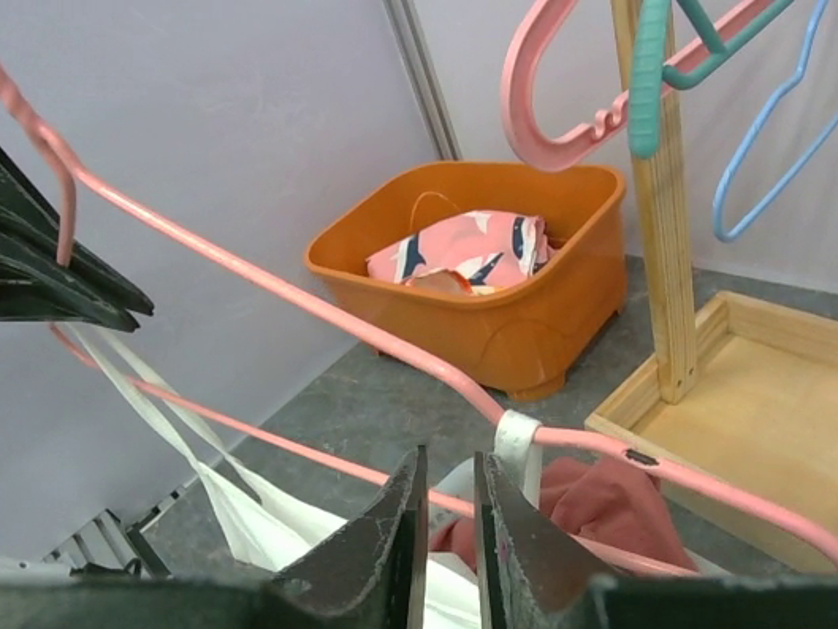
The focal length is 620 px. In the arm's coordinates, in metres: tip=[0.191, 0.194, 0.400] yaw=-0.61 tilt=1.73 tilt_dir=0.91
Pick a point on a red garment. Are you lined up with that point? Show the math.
Red garment: pixel (609, 503)
Where the gripper would land if lowered straight down: below the image
Offset right in the image ≈ 0.032 m
Offset up in the image ≈ 0.167 m
Image right, in the arm's axes = (cos(yaw), sin(yaw)) = (cos(-0.61), sin(-0.61)) = (0.820, -0.573)
Image up, in the arm's axes = (-sin(yaw), cos(yaw)) = (0.573, 0.820)
Move = offset right × image right + offset up × image up = 0.032 × (0.820, -0.573) + 0.167 × (0.573, 0.820) = (0.122, 0.119) m
Target = tip + move = (0.191, 0.194) + (0.122, 0.119) = (0.313, 0.313) m
Distance to move = √(0.122² + 0.119²) = 0.170 m
Lined up (within 0.02 m)? 0.170 ≥ 0.02, so no
